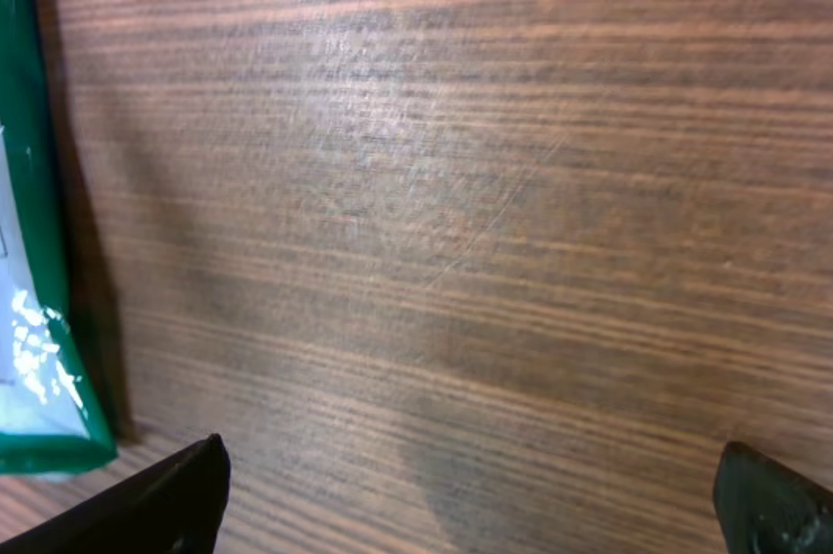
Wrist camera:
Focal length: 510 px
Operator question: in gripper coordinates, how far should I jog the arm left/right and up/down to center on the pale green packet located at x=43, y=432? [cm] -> Left: 14.0 centimeters and down: 4.3 centimeters.
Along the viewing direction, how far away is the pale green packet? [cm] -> 16.4 centimeters.
